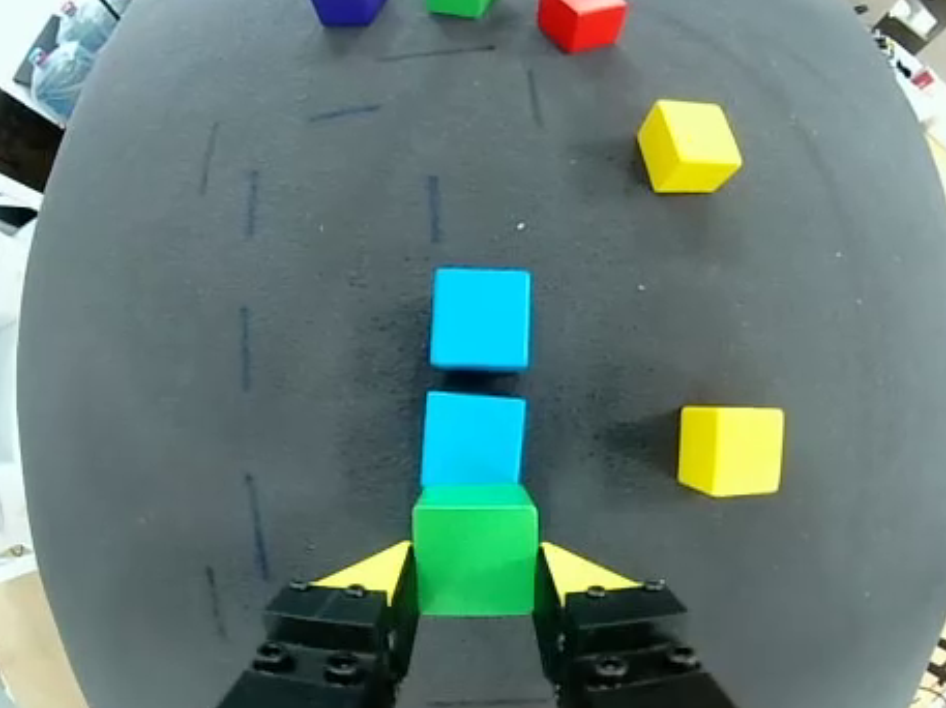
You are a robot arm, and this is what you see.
### When you look at this photo, can you tell me which of the two, the green cube at pixel [477, 531] or the yellow cube at pixel [729, 456], is positioned farther away from the camera that took it?
A. the green cube B. the yellow cube
B. the yellow cube

### How broad is the blue cube at pixel [481, 303]?
A. 5.0 centimetres B. 2.9 centimetres
B. 2.9 centimetres

